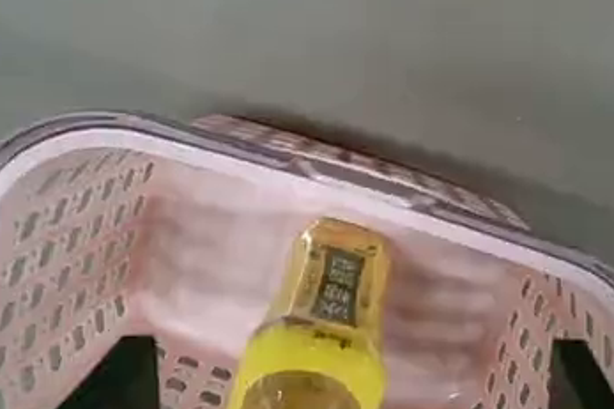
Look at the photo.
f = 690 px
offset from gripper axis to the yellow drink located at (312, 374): 3 centimetres to the left, 6 centimetres down
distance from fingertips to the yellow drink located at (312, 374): 12 centimetres
